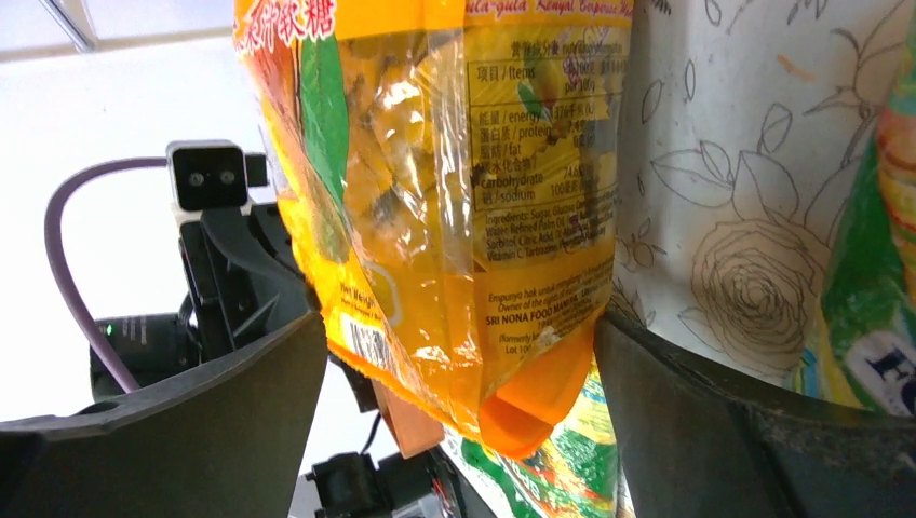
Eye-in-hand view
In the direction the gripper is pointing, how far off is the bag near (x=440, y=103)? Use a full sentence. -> For the fingertips to be even with the bag near (x=440, y=103), the arm must advance 6 millimeters.
